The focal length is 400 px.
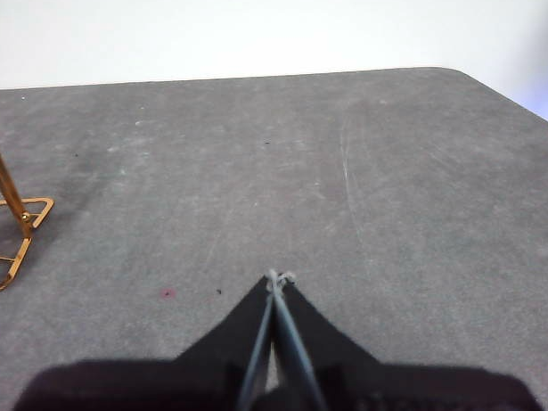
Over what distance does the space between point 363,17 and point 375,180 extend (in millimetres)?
417

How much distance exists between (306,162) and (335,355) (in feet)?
1.241

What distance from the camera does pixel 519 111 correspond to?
0.565 meters

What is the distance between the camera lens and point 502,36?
2.408 feet

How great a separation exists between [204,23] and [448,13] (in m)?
0.424

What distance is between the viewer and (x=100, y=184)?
0.417 meters

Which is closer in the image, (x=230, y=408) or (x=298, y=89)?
(x=230, y=408)

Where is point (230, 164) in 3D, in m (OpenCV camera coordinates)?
(-0.049, -0.046, 0.449)

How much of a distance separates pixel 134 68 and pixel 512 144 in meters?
0.591

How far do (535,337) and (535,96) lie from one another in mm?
718

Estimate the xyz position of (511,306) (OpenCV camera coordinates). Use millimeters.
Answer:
(163, 69, 274)

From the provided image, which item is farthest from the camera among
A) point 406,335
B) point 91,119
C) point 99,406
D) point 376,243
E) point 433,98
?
point 433,98

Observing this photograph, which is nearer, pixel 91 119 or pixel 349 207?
pixel 349 207

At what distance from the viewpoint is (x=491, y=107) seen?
0.580m

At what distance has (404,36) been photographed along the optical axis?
0.723m

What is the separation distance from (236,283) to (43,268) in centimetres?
15.1

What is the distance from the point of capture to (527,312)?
26.9 cm

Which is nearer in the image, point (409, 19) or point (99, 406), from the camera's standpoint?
point (99, 406)

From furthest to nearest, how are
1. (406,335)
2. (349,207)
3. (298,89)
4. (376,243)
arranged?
(298,89), (349,207), (376,243), (406,335)

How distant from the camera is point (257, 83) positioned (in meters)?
0.695

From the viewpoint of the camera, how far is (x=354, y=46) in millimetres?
725

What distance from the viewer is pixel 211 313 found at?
272mm

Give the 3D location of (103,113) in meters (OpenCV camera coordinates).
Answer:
(-0.243, -0.131, 0.580)
